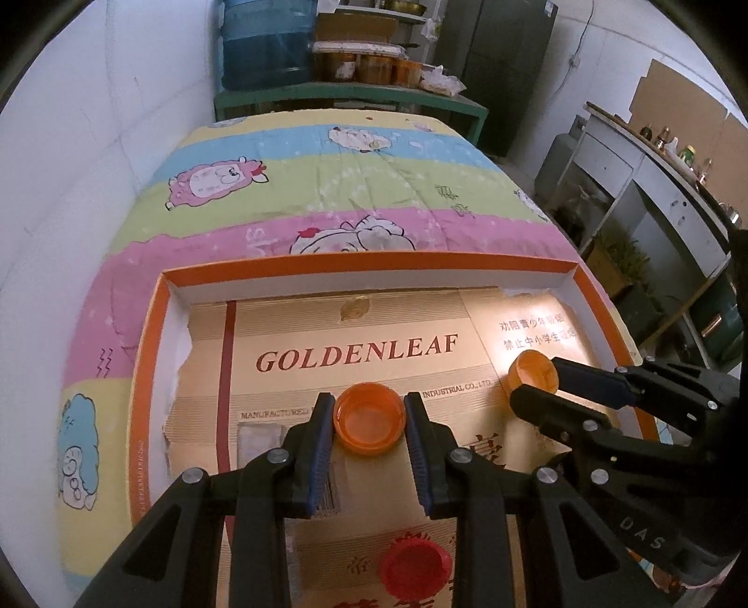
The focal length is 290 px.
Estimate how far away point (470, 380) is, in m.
0.150
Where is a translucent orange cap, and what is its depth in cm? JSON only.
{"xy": [370, 412], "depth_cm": 12.5}
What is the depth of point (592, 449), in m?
0.076
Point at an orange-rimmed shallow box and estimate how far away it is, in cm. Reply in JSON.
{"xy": [242, 343], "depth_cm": 14.7}
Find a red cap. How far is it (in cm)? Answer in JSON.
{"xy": [416, 566], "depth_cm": 9.0}
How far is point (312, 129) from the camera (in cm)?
34.5
